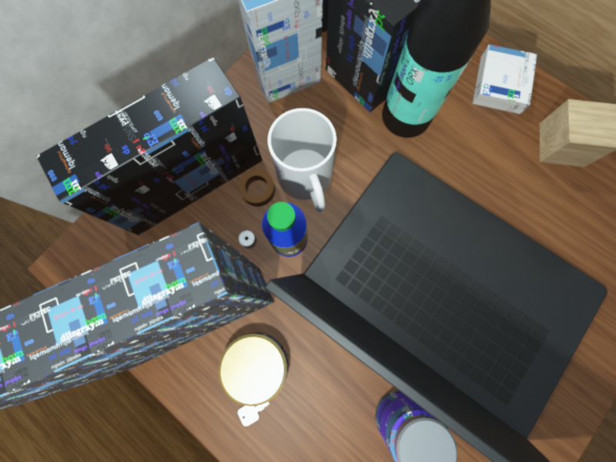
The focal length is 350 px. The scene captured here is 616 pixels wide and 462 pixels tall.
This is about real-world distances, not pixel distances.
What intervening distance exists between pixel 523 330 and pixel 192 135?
0.47 metres

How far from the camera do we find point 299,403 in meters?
0.46

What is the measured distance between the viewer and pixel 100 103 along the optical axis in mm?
735

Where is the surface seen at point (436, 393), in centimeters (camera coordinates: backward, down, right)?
(-29.8, 13.8, 11.0)

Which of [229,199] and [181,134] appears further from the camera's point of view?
[229,199]

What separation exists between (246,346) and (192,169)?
230mm

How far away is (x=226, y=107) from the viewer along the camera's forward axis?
374 millimetres

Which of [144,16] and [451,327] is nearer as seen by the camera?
[451,327]

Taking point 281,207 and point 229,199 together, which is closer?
point 281,207

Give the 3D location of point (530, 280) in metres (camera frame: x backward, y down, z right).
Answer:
(-0.472, 0.067, 0.299)

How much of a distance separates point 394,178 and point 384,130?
84mm

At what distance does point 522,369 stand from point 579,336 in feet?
0.29

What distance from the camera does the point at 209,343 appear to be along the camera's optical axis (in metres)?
0.47

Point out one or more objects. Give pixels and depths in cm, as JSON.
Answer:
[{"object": "can", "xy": [253, 369], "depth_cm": 43.2}, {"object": "block", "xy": [578, 133], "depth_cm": 46.2}, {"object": "key", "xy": [250, 413], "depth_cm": 45.0}, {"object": "box", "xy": [125, 313], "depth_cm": 22.2}]

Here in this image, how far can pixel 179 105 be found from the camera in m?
0.37

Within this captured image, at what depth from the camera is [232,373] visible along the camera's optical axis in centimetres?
43.2

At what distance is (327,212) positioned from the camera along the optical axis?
511 millimetres

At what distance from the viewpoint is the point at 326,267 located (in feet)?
1.58
